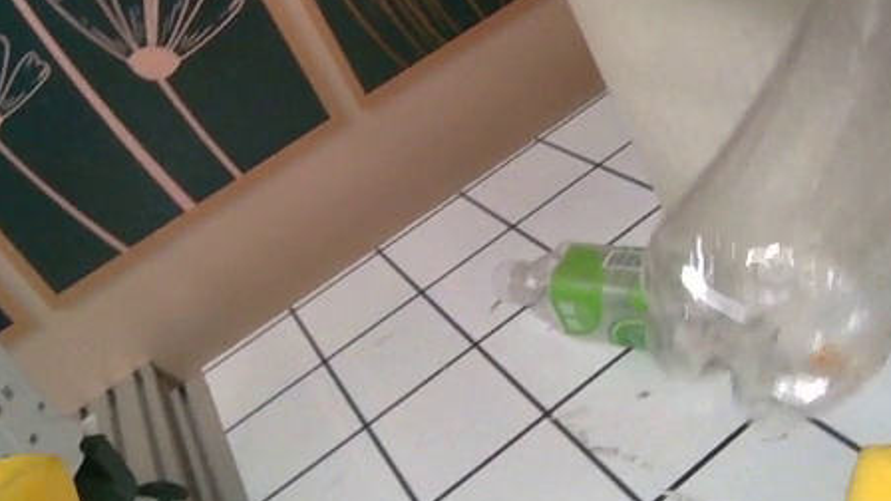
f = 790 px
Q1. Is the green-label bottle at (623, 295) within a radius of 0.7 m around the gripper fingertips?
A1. Yes.

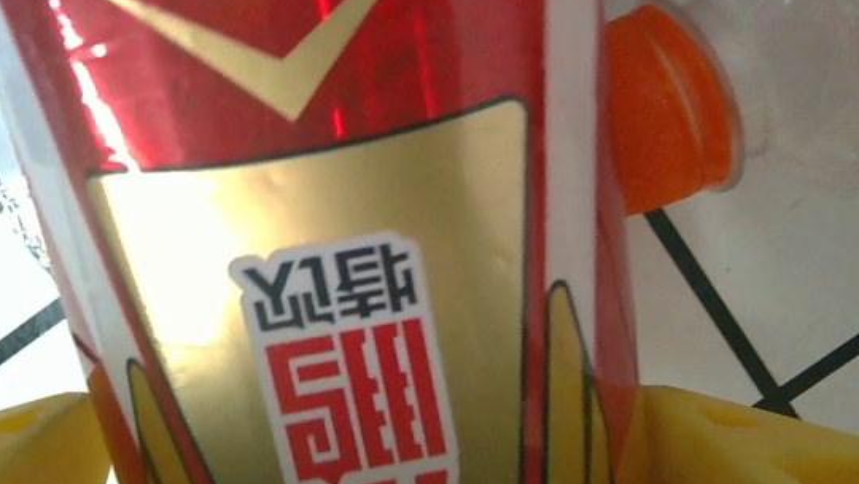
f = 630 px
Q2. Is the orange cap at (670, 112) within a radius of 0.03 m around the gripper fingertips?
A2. No.

